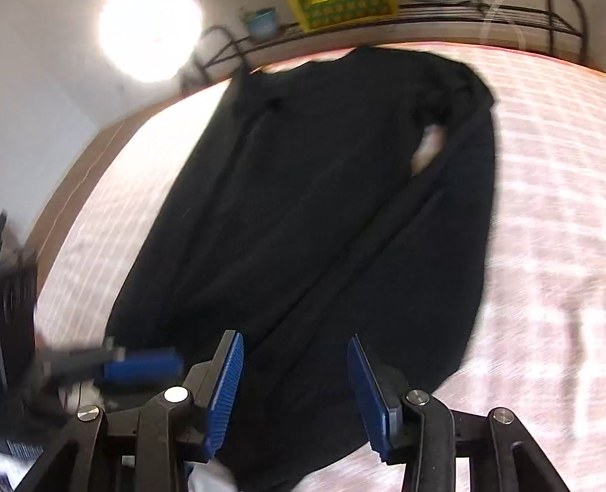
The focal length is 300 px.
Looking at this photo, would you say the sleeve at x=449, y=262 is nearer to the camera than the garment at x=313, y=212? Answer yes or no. Yes
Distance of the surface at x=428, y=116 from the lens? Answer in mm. Roughly 282 mm.
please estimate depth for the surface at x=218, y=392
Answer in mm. The camera is 77 mm from the surface at x=218, y=392.
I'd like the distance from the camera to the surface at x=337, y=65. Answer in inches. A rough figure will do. 16 in from the camera.
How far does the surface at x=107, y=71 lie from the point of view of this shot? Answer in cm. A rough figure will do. Roughly 165 cm.
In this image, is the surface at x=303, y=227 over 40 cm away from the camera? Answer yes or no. No
